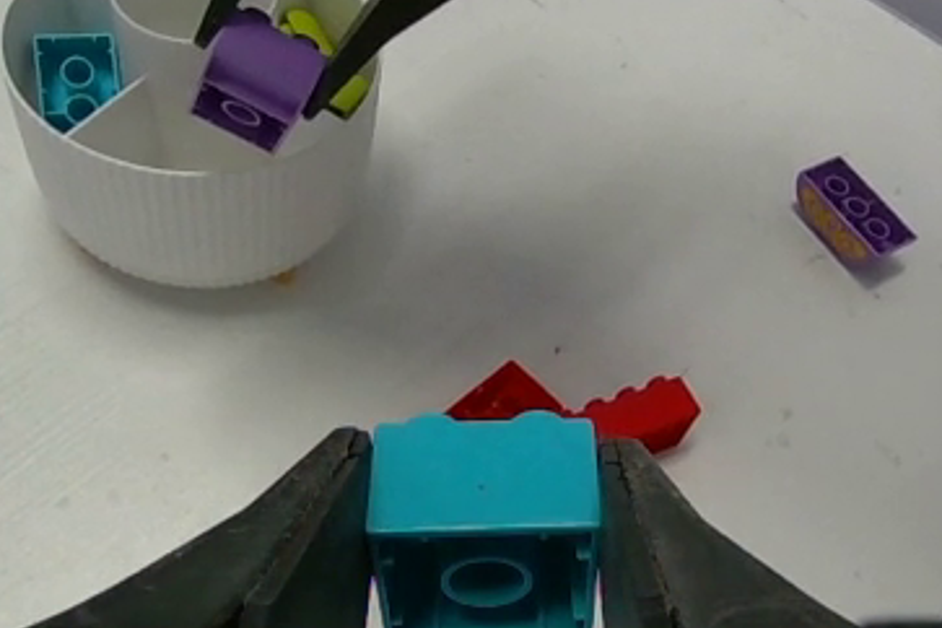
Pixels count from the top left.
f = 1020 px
Query: Which way in the image should the cyan lego @ (483, 515) be dragged so it ends up nearer the purple brick @ (260, 81), left or right?
Result: left
Query: If depth keying removed only the more distant of the cyan lego @ (483, 515) and the purple brick @ (260, 81), would the purple brick @ (260, 81) stay in the picture?
Result: no
Query: Would it be a mistake to describe the purple brick @ (260, 81) as being to the right of the cyan lego @ (483, 515) in this photo?
Result: yes
Query: In a depth image where larger numbers mean farther from the camera, which would have the smaller value, the purple brick @ (260, 81) or the cyan lego @ (483, 515)?
Result: the cyan lego
